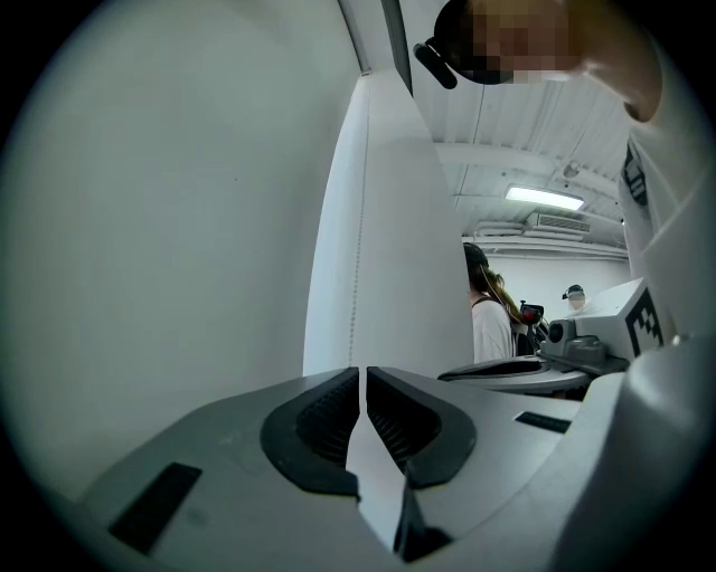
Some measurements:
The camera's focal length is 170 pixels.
**Question:** At what distance from the camera does the surface at <266, 417> appear (feet)?
**Answer:** approximately 0.2 ft

**Question:** At what distance from the camera does the surface at <491, 200> appear (feet)?
**Answer:** approximately 5.3 ft

**Question:** At what distance from the camera does the surface at <474, 199> appear (feet)?
**Answer:** approximately 5.4 ft

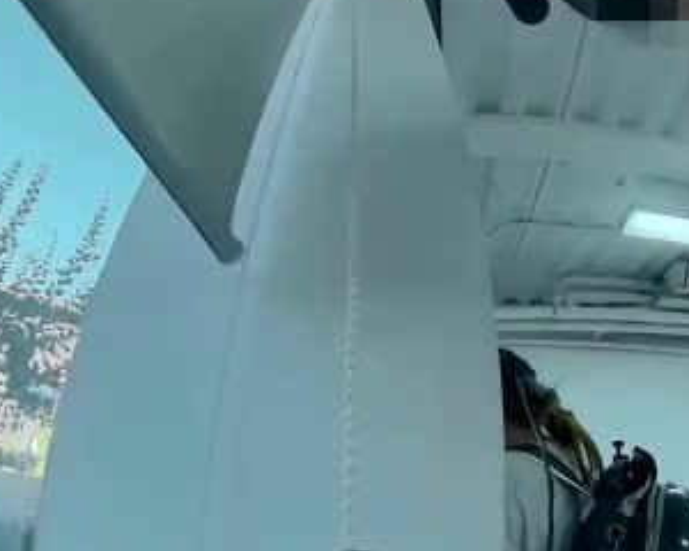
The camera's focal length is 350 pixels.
**Question:** At what distance from the camera does the surface at <577, 258> appear (feet)?
**Answer:** approximately 6.9 ft

**Question:** At what distance from the camera does the surface at <485, 221> appear (feet)?
**Answer:** approximately 6.6 ft

**Question:** At what distance from the camera does the surface at <511, 230> appear (feet)?
**Answer:** approximately 6.6 ft

